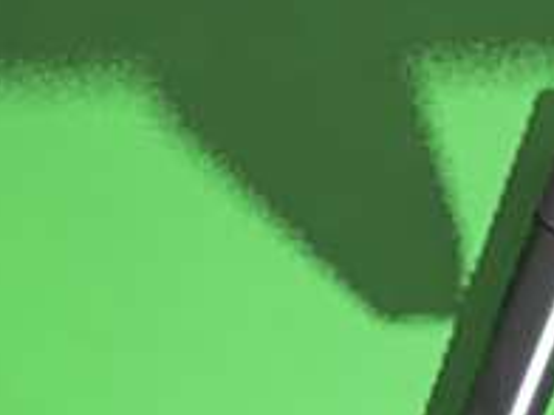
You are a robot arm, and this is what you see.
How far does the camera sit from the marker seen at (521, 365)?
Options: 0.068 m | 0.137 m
0.137 m
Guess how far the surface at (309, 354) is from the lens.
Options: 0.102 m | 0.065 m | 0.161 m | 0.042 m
0.161 m
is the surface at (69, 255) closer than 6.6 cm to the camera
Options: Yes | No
No
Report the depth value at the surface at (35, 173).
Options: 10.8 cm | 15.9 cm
15.9 cm
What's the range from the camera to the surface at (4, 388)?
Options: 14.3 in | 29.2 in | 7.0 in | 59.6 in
7.0 in
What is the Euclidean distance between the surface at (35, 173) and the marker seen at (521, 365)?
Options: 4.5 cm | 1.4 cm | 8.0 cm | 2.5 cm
8.0 cm
